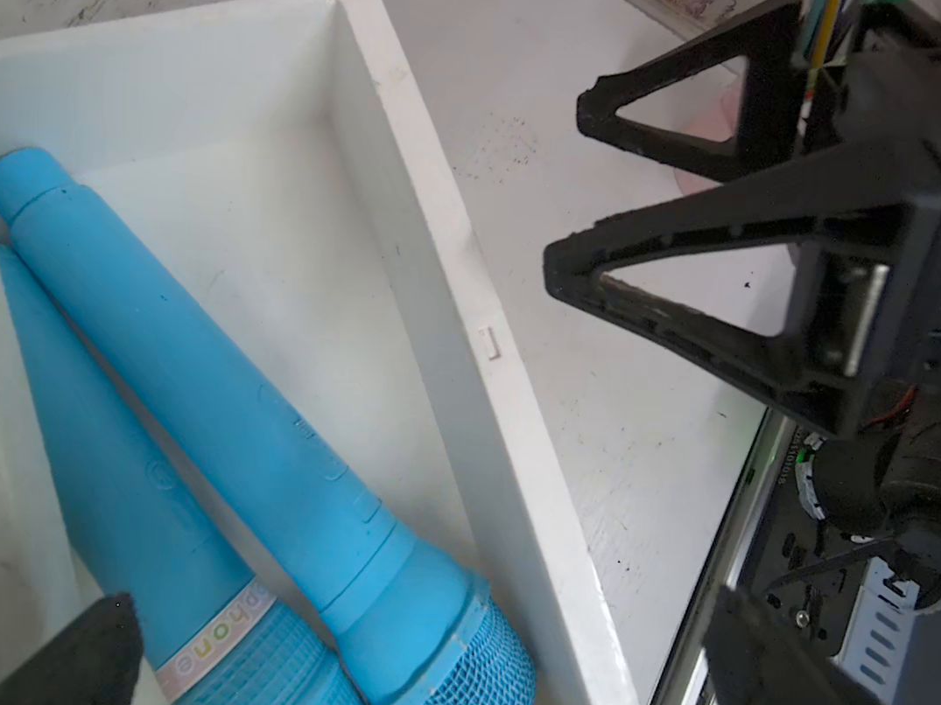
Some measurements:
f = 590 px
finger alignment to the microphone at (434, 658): 0.002 m right, 0.072 m down
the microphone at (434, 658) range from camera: 0.164 m
